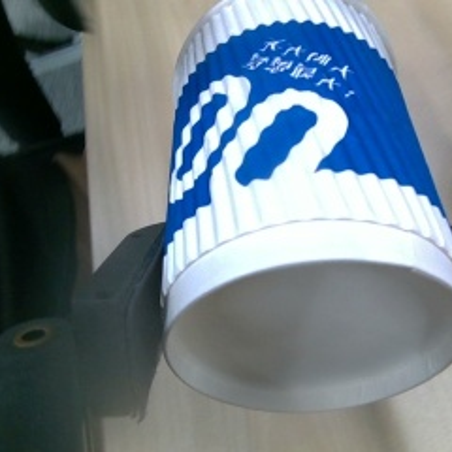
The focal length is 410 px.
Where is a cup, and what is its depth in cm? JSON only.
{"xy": [321, 319], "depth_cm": 7.0}
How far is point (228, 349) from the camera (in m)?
0.075
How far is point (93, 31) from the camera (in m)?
0.254
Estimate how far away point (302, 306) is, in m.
0.067
